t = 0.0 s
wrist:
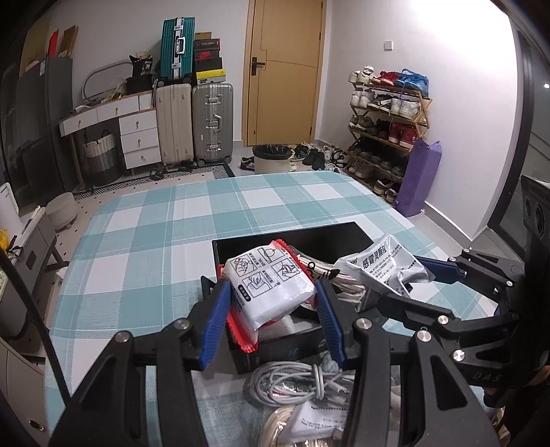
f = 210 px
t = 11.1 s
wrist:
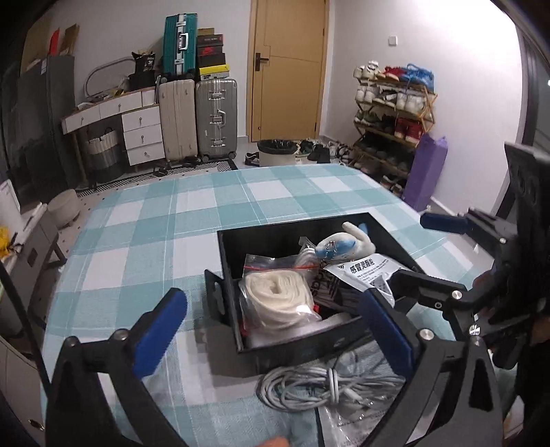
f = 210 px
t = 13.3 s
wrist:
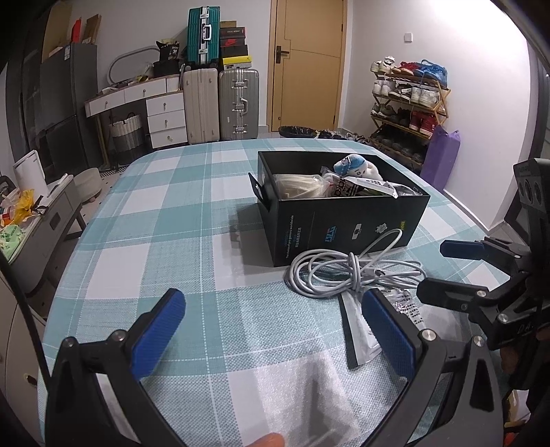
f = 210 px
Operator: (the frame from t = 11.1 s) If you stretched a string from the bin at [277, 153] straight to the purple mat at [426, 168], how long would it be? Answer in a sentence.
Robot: Taking depth into account, the bin at [277, 153] and the purple mat at [426, 168] are 96.4 centimetres apart.
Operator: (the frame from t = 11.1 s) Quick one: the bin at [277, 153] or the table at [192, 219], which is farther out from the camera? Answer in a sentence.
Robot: Between the table at [192, 219] and the bin at [277, 153], the greater distance from the camera belongs to the bin.
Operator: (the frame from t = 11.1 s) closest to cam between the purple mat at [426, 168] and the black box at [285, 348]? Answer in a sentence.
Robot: Between the black box at [285, 348] and the purple mat at [426, 168], the nearer to the camera turns out to be the black box.
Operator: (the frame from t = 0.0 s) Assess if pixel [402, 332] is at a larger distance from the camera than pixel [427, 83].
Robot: No.
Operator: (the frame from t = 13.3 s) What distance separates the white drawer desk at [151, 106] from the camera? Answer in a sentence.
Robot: Seen from the camera, the white drawer desk at [151, 106] lies at a depth of 136.5 centimetres.
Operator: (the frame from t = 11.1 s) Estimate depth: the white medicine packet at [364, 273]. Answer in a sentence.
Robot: The estimated depth of the white medicine packet at [364, 273] from the camera is 16.8 centimetres.
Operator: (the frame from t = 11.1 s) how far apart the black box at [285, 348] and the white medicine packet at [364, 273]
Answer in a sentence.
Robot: Going straight from the black box at [285, 348] to the white medicine packet at [364, 273] covers 9.5 centimetres.
